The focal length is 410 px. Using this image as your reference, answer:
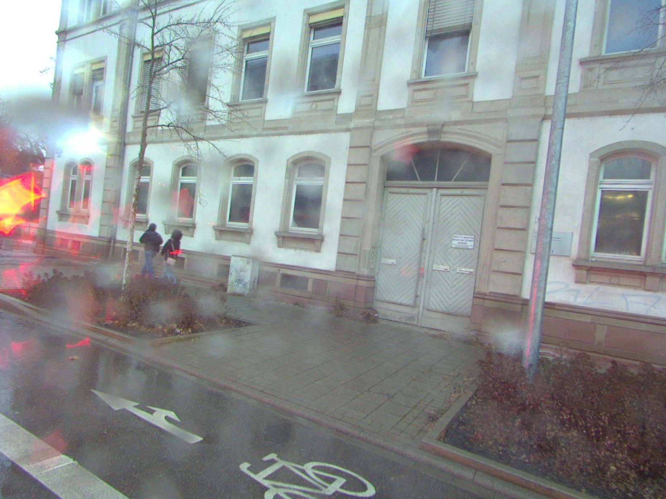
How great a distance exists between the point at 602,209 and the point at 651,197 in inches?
29.2

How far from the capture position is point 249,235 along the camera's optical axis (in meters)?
11.7

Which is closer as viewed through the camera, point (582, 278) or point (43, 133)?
point (582, 278)

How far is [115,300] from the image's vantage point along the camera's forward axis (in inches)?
279

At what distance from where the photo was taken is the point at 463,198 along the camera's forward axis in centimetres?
935

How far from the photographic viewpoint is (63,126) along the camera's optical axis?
17053 millimetres

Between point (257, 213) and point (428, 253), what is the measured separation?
4.98 m

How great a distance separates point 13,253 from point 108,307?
35.4 feet

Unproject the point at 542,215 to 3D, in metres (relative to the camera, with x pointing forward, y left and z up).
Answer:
(8.14, -4.05, 0.63)

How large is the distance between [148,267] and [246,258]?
3.21 m

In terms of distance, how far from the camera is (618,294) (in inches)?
294

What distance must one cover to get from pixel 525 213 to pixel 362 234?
355 centimetres

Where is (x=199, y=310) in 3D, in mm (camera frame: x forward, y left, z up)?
(7512, 2479, -1088)

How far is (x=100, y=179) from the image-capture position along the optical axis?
1551 centimetres

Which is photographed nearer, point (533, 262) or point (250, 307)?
point (533, 262)

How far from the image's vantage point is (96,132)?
15.7m

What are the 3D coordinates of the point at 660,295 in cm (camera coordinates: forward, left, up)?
(718, -559, -76)

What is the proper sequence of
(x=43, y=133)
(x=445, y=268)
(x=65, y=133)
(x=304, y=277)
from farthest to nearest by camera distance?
(x=65, y=133) → (x=43, y=133) → (x=304, y=277) → (x=445, y=268)

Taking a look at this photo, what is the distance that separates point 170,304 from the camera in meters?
7.81

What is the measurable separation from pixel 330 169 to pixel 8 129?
39.2ft

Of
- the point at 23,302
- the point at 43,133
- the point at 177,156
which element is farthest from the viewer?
the point at 43,133

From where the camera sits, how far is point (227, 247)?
12.2m

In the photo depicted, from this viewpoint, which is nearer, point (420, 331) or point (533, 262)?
point (533, 262)
